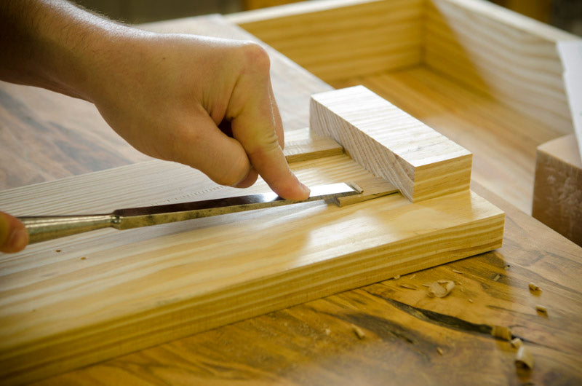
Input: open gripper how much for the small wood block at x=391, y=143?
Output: Approx. 44 millimetres.
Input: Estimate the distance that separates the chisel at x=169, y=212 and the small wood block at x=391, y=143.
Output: Approx. 150 millimetres.
